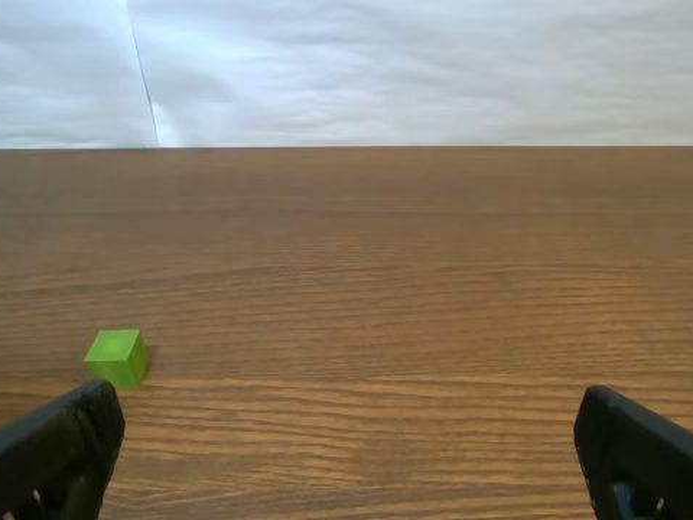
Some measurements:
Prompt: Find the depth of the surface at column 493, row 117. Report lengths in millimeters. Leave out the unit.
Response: 599

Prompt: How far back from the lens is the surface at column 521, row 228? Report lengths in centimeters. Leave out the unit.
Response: 45.2

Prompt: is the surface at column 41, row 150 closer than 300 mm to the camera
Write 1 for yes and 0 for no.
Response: 0

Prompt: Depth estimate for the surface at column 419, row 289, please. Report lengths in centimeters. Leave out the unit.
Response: 37.9

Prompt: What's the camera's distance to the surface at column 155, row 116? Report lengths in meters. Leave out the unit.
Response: 0.597

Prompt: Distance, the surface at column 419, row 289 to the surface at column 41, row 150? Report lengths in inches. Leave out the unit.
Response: 21.0

